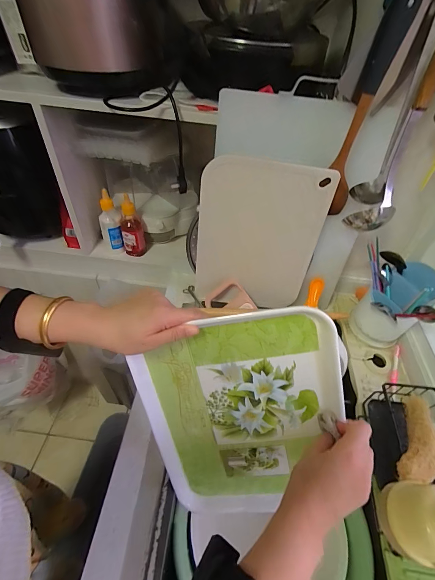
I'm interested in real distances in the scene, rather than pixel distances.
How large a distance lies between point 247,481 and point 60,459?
1.15 metres

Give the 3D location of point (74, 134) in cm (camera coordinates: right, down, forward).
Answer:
(-32.2, -35.0, 66.9)

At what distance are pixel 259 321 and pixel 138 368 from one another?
173mm

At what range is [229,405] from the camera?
1.364 ft

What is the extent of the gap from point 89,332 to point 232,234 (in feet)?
1.44

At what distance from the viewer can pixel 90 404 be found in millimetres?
1369

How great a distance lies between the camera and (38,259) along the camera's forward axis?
2.778 feet

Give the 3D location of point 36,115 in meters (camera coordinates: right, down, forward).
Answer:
(-0.347, -0.335, 0.569)

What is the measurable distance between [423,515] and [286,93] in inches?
22.72

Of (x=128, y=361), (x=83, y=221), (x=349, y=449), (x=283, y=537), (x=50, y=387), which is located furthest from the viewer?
(x=50, y=387)

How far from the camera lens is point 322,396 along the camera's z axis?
393mm

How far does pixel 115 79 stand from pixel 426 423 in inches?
30.32

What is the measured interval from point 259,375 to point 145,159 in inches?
20.97

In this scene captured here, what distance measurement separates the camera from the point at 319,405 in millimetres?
399

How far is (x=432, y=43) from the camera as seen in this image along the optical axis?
406mm

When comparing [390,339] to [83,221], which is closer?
[390,339]

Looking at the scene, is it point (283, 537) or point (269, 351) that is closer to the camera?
point (283, 537)

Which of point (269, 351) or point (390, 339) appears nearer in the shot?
point (269, 351)

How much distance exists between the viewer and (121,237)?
0.81 metres

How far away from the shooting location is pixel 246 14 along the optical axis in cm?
48.2

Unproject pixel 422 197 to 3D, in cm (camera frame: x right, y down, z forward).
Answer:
(42.3, -19.0, 61.2)

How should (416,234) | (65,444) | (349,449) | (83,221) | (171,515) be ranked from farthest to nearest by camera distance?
1. (65,444)
2. (83,221)
3. (416,234)
4. (171,515)
5. (349,449)

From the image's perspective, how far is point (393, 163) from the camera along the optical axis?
504 millimetres
